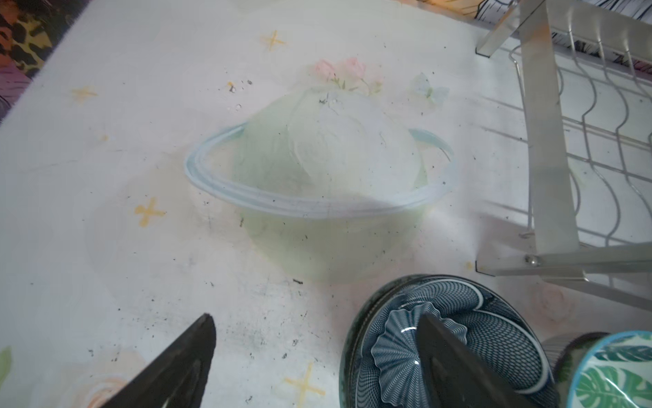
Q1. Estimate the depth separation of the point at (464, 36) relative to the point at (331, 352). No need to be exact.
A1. Roughly 0.12 metres.

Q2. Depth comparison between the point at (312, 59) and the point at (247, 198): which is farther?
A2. The point at (312, 59), I'd say.

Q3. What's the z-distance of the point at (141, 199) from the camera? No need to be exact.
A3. 0.20 metres or so.

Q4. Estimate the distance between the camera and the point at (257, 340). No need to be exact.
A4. Looks like 0.19 metres.

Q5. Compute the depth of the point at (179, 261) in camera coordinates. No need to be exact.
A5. 0.19 metres or so.

